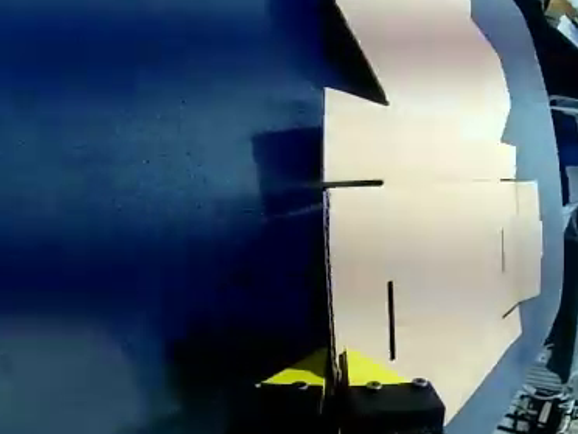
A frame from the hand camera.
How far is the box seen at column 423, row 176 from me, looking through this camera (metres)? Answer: 0.178 m, roughly.
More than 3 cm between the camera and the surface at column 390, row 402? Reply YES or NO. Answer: YES.
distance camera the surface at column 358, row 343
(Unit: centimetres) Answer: I'd say 14.2 cm.
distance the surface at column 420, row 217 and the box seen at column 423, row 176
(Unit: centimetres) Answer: They're about 2.5 cm apart.
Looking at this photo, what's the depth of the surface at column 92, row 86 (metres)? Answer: Somewhere near 0.088 m.
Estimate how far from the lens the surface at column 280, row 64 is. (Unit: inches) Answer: That's 5.1 in.
